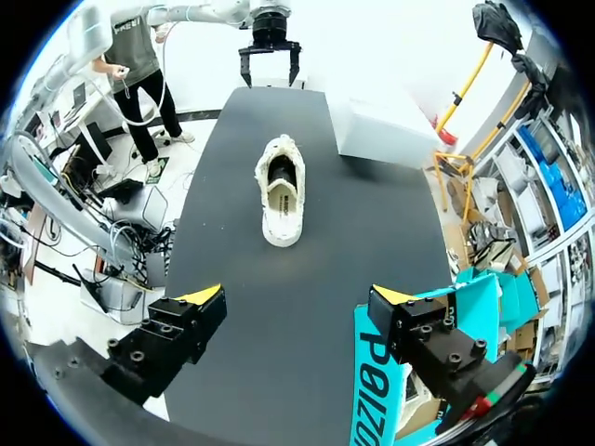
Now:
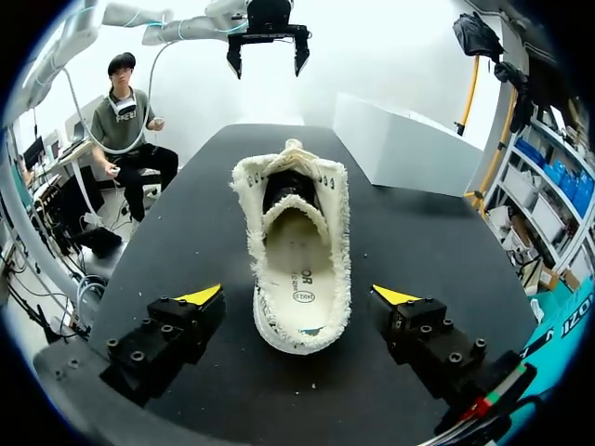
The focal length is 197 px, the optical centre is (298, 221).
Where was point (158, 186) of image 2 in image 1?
[163, 127]
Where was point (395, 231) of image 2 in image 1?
[344, 191]
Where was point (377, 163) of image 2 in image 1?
[344, 141]
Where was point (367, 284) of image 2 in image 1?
[318, 219]
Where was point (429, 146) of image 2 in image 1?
[386, 135]
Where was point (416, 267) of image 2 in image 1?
[350, 214]
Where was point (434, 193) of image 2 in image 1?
[391, 164]
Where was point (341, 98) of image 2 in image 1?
[333, 74]
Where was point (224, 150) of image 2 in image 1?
[238, 121]
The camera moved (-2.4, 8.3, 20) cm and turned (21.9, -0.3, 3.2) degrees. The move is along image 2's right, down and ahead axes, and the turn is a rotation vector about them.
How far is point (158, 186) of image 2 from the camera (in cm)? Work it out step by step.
Match in image 1: (163, 127)
Lens distortion: too large to triangulate
Depth by eye ≈ 152.4 cm
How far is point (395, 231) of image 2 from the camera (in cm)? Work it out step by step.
Match in image 1: (344, 191)
Lens distortion: too large to triangulate
Depth by eye ≈ 25.2 cm
